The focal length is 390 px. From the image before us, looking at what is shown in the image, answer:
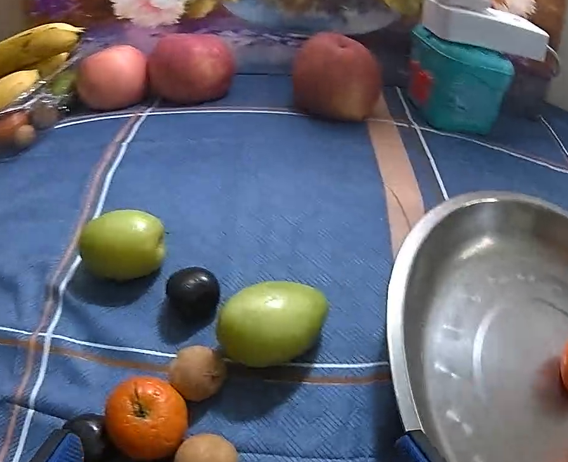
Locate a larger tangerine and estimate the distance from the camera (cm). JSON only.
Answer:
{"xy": [146, 419], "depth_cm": 13.2}

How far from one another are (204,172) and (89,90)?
0.537 ft

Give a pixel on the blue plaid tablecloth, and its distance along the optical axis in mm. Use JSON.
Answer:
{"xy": [269, 162], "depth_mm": 274}

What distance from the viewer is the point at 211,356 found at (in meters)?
0.162

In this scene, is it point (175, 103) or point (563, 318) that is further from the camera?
point (175, 103)

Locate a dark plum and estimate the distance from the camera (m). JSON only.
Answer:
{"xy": [92, 438], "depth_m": 0.133}

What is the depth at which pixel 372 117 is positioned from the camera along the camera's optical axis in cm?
32.8

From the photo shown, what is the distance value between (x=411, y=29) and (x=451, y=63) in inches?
3.54

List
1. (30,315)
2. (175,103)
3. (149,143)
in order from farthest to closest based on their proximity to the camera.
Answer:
(175,103)
(149,143)
(30,315)

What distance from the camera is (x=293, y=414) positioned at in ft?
0.528

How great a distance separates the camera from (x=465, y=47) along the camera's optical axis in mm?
279

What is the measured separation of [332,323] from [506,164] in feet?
0.780

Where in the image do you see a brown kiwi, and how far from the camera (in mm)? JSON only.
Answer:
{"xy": [198, 372], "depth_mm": 155}

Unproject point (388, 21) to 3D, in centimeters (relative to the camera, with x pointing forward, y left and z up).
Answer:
(34.3, -10.9, 21.6)

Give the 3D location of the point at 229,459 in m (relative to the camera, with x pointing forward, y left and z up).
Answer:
(0.132, 0.020, -0.088)

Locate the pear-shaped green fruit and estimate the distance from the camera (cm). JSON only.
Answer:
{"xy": [271, 322], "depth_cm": 15.9}

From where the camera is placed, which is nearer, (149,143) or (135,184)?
(135,184)

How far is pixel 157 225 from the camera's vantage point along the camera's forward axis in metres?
0.201

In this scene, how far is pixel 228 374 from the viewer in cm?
17.2

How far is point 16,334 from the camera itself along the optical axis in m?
0.177

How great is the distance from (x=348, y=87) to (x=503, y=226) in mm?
153

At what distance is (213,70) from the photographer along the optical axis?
1.041 feet

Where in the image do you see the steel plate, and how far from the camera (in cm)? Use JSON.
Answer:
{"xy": [421, 295], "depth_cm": 19.3}
